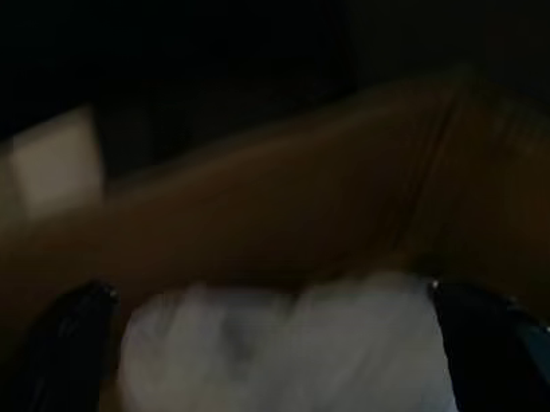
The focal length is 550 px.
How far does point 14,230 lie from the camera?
0.905 feet

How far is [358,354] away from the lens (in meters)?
0.295

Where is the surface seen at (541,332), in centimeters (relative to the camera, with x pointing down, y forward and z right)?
(1.9, 8.5, 4.0)

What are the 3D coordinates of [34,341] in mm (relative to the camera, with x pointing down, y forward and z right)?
(20, 80, -36)

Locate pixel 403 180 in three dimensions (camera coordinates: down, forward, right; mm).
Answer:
(-21, 464, 105)

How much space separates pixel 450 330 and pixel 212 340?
0.641 feet

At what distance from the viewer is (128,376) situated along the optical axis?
29.2 centimetres

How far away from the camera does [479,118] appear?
1.432ft

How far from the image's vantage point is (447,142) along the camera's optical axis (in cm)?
46.3

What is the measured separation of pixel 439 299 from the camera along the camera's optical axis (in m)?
0.112

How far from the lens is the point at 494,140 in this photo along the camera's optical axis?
1.426 feet

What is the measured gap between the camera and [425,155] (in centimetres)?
46.2

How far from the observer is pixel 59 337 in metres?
0.079

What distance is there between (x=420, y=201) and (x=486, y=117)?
0.308 ft
